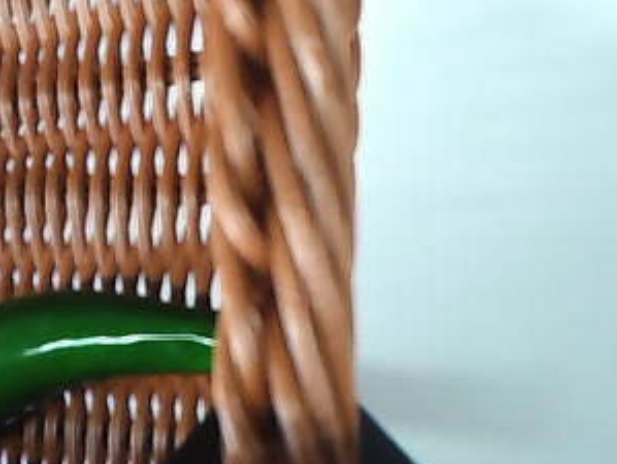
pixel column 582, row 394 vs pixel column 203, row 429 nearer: Pixel column 203, row 429
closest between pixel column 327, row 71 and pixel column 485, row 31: Pixel column 327, row 71
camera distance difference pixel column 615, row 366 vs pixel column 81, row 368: 2.1 inches
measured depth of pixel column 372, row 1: 10.4 inches
